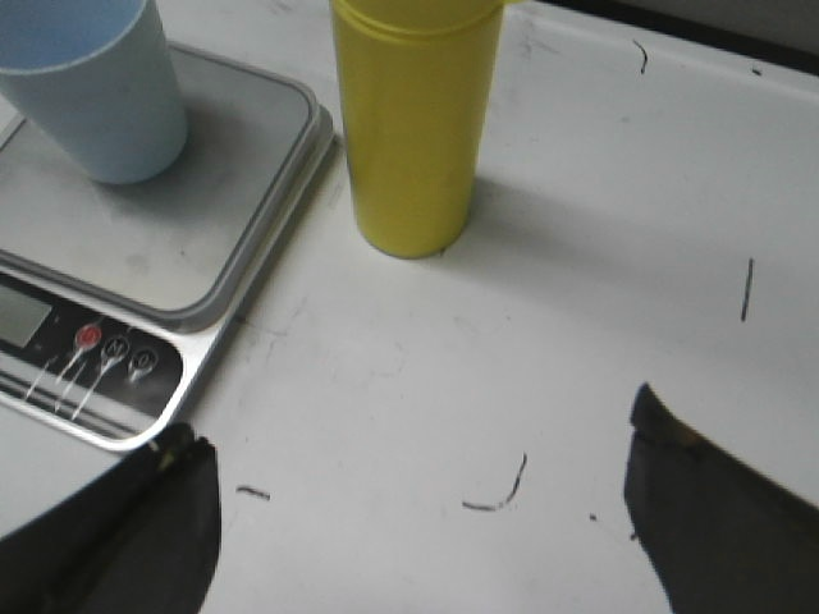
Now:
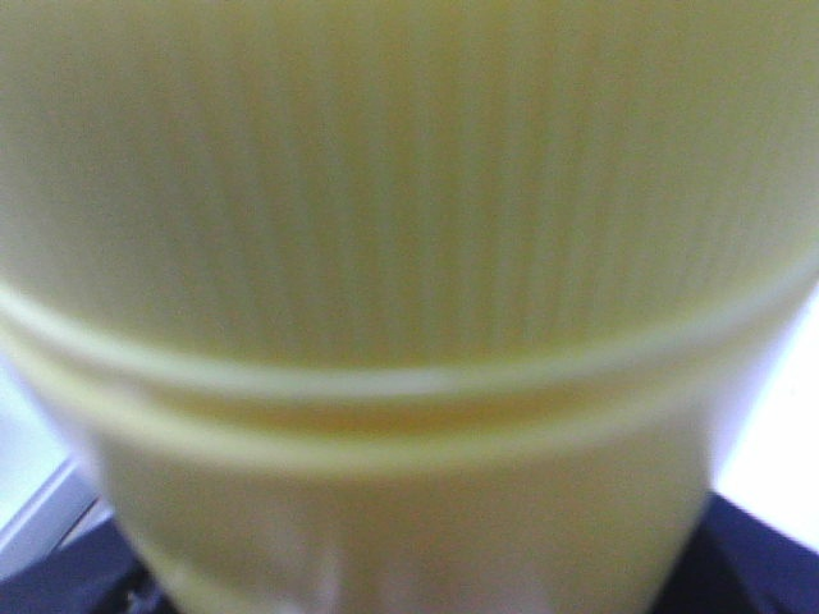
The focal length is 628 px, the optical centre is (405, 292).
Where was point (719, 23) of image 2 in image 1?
out of view
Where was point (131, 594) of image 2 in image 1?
on the gripper
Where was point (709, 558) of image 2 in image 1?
on the gripper
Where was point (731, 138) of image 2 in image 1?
out of view
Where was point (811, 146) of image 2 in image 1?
out of view
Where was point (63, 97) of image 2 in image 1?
out of view
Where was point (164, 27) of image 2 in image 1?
out of view
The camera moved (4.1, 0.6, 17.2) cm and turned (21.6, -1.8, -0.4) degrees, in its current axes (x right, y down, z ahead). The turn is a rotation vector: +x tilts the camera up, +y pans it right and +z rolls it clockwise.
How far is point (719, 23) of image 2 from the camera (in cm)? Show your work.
In image 1: out of view, so can't triangulate
Depth: about 10.1 cm
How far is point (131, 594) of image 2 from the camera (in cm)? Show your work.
In image 1: it moves with the camera, so can't triangulate
Depth: about 6.3 cm
